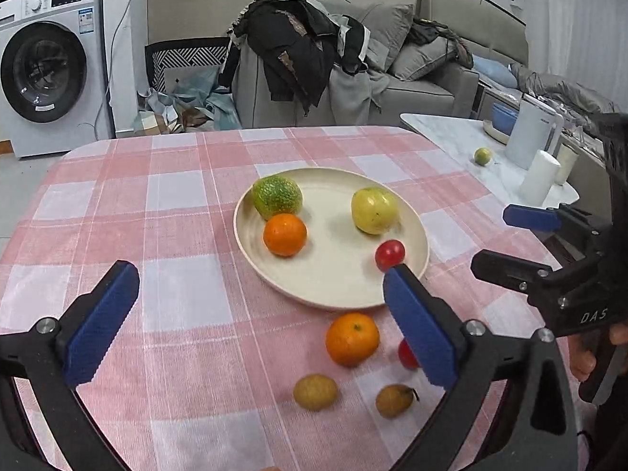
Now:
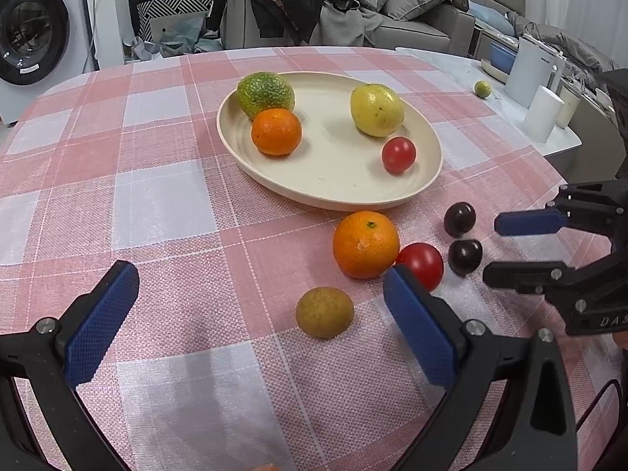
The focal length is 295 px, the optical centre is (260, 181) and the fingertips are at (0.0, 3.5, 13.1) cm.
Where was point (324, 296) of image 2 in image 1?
[316, 380]
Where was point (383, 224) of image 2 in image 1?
[367, 326]
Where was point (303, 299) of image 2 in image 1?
[299, 381]
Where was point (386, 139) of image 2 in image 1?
[380, 240]
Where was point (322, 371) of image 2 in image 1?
[311, 433]
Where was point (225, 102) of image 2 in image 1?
[241, 201]
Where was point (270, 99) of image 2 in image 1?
[281, 203]
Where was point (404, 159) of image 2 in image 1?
[394, 261]
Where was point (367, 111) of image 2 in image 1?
[365, 215]
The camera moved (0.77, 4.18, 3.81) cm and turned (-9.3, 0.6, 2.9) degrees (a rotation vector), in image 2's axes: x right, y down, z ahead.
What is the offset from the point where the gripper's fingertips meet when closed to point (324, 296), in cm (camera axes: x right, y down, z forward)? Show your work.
In image 1: (316, 380)
Lens distortion: too large to triangulate
Estimated depth ≈ 12.2 cm
Right of the camera ≈ 2.9 cm
Down from the camera ≈ 5.1 cm
Offset = (right, down, depth) - fingertips = (2.9, 5.1, 12.2) - (0.0, 3.5, 13.1) = (2.9, 1.6, -0.9) cm
Would the fingertips close on that exact spot? maybe
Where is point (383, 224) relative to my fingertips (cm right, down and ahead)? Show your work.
In image 1: (367, 326)
Lens distortion: too large to triangulate
Estimated depth ≈ 14.5 cm
Right of the camera ≈ 6.5 cm
Down from the camera ≈ 2.2 cm
Offset = (right, down, depth) - fingertips = (6.5, 2.2, 14.5) - (0.0, 3.5, 13.1) = (6.5, -1.3, 1.4) cm
Would the fingertips close on that exact spot? no
